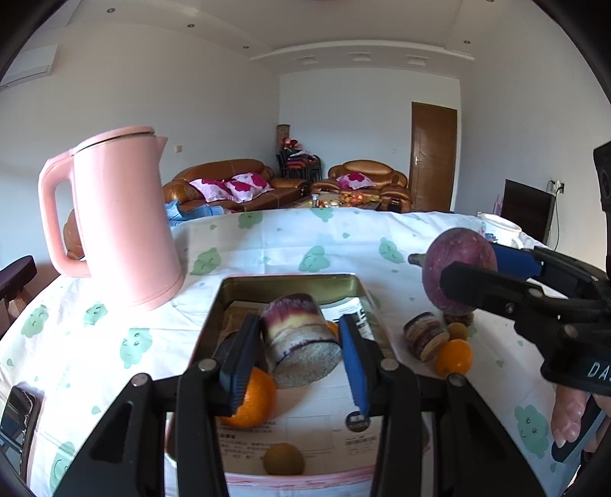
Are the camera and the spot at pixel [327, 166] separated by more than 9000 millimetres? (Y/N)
N

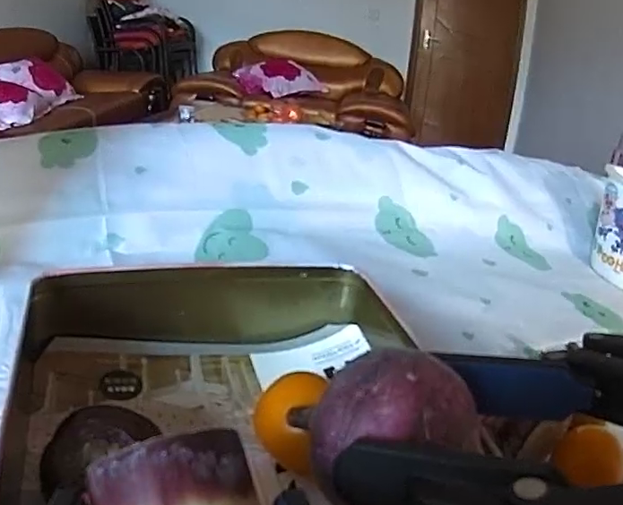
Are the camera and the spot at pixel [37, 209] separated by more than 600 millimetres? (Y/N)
N

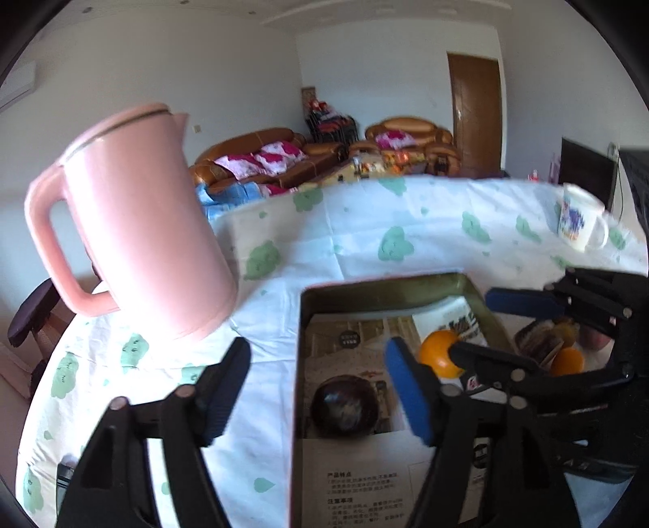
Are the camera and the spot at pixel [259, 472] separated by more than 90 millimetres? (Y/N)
Y

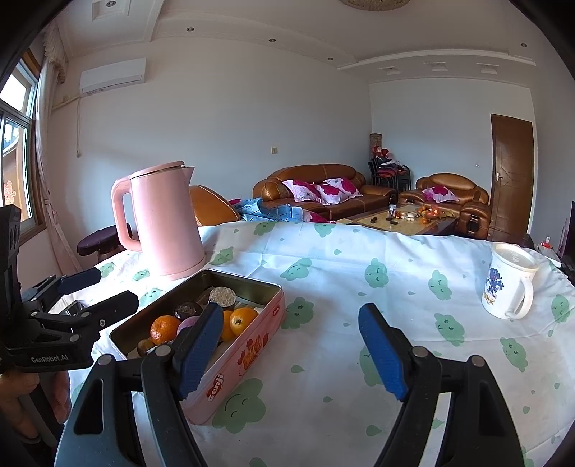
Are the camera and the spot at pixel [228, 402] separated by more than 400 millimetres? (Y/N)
N

